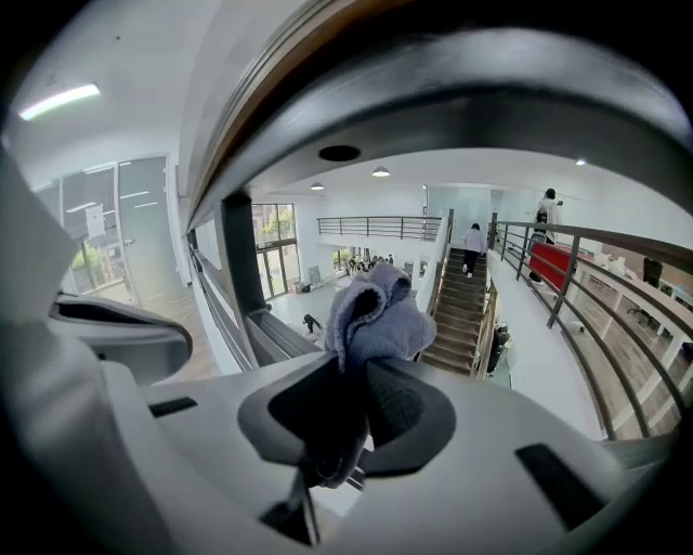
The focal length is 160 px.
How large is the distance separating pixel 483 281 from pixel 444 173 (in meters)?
3.625

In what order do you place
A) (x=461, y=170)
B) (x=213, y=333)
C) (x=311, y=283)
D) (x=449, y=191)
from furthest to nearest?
(x=311, y=283)
(x=449, y=191)
(x=461, y=170)
(x=213, y=333)

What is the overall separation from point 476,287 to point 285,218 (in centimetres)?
797.0

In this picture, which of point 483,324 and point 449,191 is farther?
point 449,191

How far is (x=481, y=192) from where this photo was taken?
198.99 inches

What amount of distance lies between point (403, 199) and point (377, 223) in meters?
1.415

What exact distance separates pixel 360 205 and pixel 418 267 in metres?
3.646

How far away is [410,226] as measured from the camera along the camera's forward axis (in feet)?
19.129

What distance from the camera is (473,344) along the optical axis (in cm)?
301.8

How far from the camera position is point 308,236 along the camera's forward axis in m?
8.134

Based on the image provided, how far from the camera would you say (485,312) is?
3.221m

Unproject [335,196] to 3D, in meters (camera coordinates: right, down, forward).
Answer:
(-0.653, -3.686, 7.613)

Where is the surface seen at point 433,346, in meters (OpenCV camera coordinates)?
(2.000, 1.754, 3.389)

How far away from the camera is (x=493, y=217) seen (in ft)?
12.715

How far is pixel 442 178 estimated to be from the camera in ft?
15.035

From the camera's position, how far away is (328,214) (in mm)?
8031

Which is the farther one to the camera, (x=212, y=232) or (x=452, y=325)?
(x=212, y=232)
